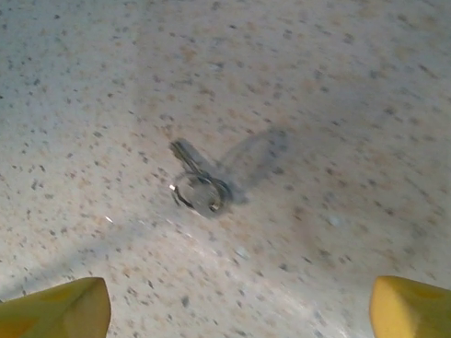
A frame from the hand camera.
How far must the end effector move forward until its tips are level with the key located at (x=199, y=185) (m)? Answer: roughly 0.071m
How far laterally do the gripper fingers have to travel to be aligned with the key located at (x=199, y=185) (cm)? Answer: left: 1.7cm
